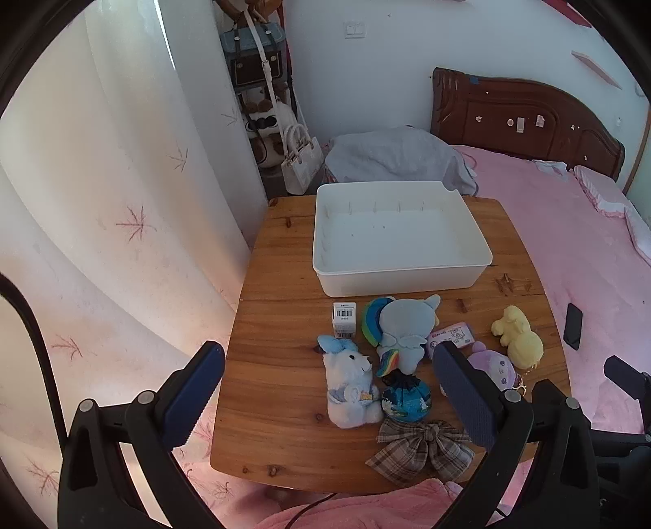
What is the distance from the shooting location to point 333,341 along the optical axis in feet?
0.89

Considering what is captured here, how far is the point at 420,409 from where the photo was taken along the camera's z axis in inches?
8.43

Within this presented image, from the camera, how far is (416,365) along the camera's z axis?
24.5 centimetres

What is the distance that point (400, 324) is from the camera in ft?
0.87

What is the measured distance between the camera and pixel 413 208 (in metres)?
0.43

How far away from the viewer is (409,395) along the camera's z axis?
0.740ft

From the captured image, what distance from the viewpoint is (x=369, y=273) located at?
0.29 metres

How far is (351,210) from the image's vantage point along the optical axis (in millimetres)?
439

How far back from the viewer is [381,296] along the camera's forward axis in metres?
0.33
